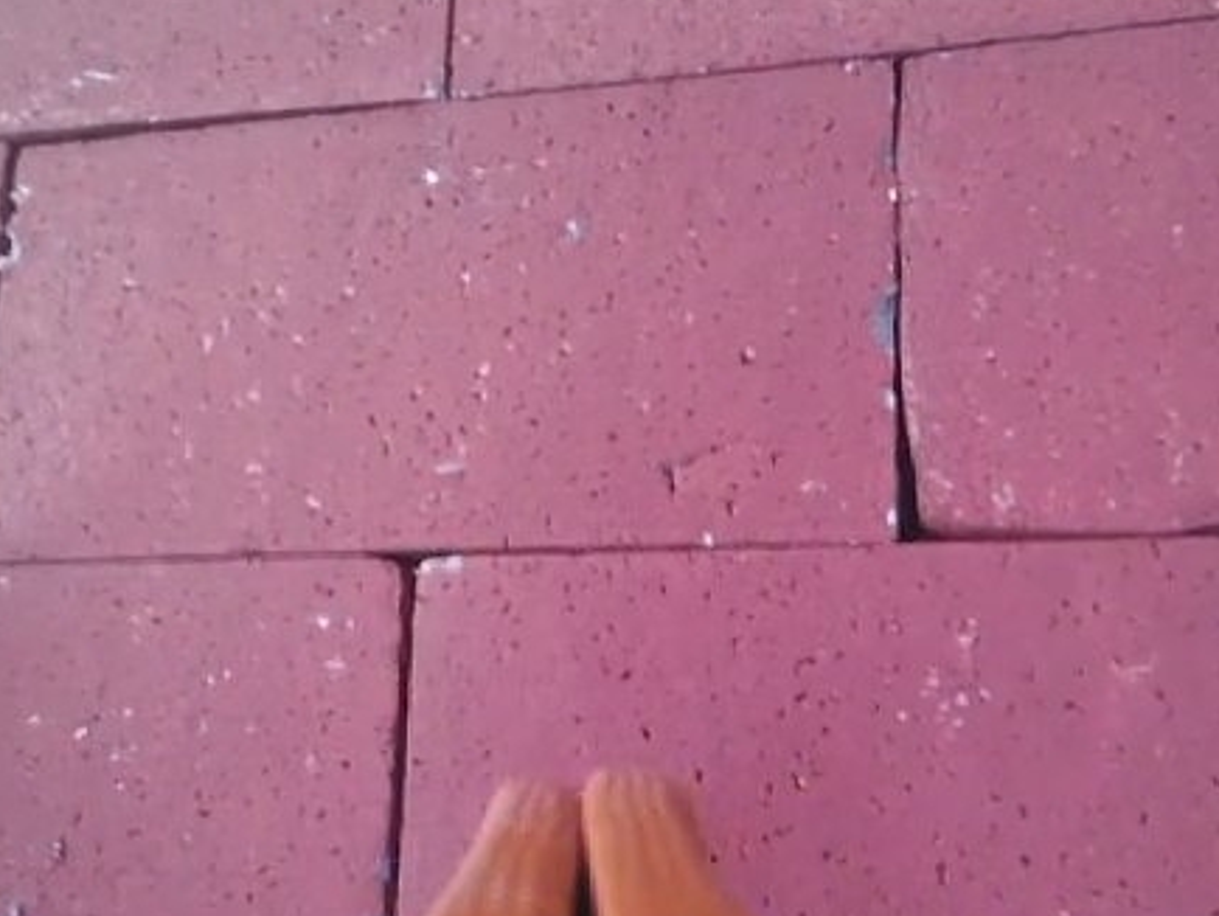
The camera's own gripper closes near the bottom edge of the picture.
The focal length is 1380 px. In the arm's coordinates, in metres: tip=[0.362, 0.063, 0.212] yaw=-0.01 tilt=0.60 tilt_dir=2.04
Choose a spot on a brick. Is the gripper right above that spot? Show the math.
Brick: at (1200, 248)
Where the gripper would land: (831, 802)
Offset right in the picture ~ 0.078 m
Offset up in the picture ~ 0.119 m
Picture right, in the arm's axes = (cos(yaw), sin(yaw)) = (cos(-0.01), sin(-0.01)) = (1.000, -0.010)
Picture up, in the arm's axes = (-sin(yaw), cos(yaw)) = (0.010, 1.000)
Move = offset right * picture right + offset up * picture up = 0.078 * (1.000, -0.010) + 0.119 * (0.010, 1.000) = (0.079, 0.118) m
New position = tip + move = (0.362, 0.063) + (0.079, 0.118) = (0.441, 0.181) m
Length of the move = sqrt(0.079**2 + 0.118**2) = 0.142 m
Lined up (within 0.02 m)? 0.142 >= 0.02, so no
